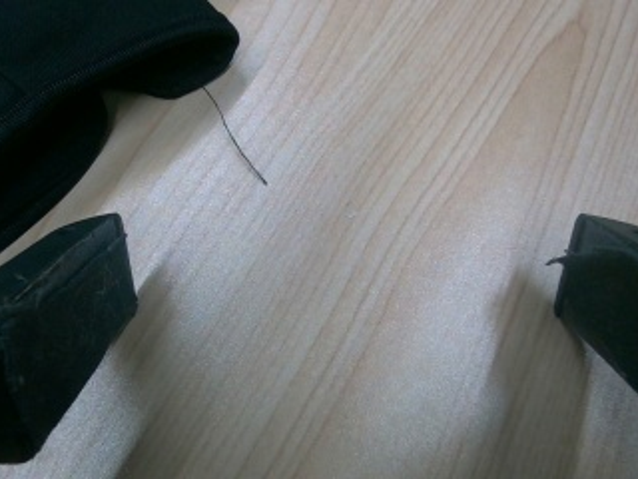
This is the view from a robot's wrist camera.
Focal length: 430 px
1. From this vantage point, how far off is pixel (216,336)?
9.4cm
2. From this vantage point, how far off is pixel (517,360)?
9.4cm
3. From this vantage point, how far off is pixel (569,96)?
12.1cm
4. From this vantage point, how far off is pixel (70,250)?
6.7cm
5. From this vantage point, how far off is pixel (343,106)?
11.8cm
